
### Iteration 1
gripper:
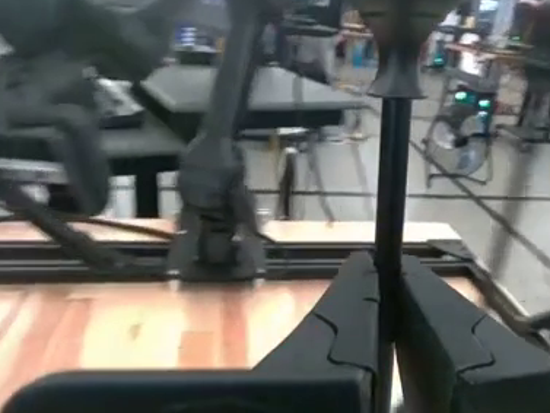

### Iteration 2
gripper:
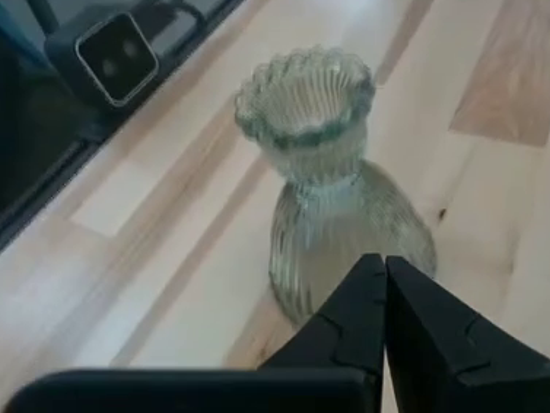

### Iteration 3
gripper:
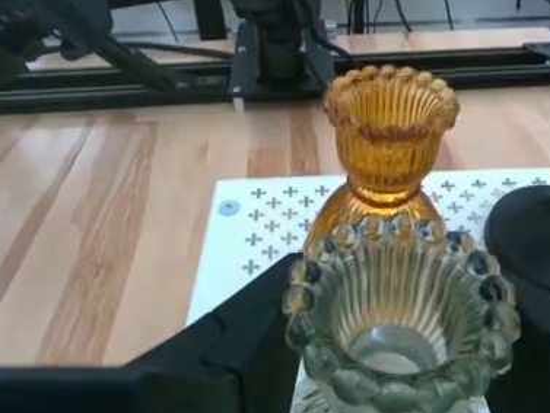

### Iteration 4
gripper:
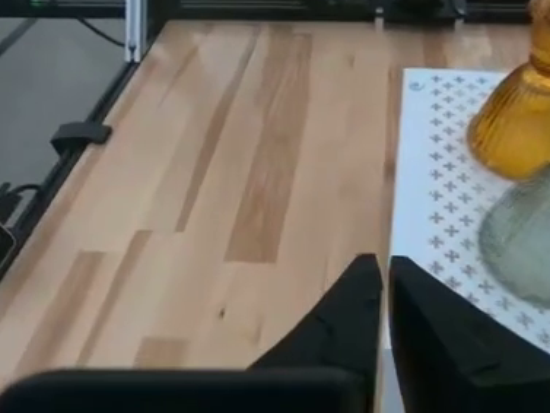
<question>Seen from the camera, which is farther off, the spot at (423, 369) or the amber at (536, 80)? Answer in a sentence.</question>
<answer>The farther one is the amber at (536, 80).</answer>
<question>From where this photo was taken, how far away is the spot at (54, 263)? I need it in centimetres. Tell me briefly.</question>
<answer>Estimated at 44.7 cm.</answer>
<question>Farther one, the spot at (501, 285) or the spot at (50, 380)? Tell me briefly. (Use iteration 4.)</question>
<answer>Looks like the spot at (501, 285).</answer>
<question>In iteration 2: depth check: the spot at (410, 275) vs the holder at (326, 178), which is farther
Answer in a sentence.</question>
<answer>My answer is the holder at (326, 178).</answer>
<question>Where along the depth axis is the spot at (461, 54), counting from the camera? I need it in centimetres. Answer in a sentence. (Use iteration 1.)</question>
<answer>It's about 450.0 cm away.</answer>
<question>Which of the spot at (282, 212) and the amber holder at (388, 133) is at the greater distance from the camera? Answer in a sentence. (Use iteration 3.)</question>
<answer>The spot at (282, 212) lies farther out.</answer>
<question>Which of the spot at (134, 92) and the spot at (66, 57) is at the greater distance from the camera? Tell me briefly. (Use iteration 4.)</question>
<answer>The spot at (66, 57), by depth.</answer>
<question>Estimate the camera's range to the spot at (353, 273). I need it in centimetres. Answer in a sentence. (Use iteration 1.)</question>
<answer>The camera is 9.2 cm from the spot at (353, 273).</answer>
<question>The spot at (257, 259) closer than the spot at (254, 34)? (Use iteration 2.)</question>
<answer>yes</answer>
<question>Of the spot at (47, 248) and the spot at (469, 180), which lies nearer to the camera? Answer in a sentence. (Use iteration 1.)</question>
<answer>The nearer one is the spot at (47, 248).</answer>
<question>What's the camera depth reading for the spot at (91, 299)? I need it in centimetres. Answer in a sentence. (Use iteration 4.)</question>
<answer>It's roughly 41.7 cm from the lens.</answer>
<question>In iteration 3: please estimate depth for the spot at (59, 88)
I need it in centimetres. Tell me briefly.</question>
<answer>Roughly 61.9 cm from the viewpoint.</answer>
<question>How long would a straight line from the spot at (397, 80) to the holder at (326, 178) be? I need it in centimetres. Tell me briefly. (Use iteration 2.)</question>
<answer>About 14.6 cm.</answer>
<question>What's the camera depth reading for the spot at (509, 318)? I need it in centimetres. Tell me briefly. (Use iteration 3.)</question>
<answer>7.1 cm.</answer>
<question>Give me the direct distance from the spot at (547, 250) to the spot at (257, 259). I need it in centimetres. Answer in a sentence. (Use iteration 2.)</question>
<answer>It's about 12.1 cm.</answer>
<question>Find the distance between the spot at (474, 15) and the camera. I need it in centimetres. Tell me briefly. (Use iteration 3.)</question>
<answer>273.8 cm.</answer>
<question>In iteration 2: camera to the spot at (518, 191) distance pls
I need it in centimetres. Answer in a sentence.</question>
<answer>I'd estimate 19.4 cm.</answer>
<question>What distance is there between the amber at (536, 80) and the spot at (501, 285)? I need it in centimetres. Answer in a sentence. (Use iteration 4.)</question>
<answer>That's roughly 11.4 cm.</answer>
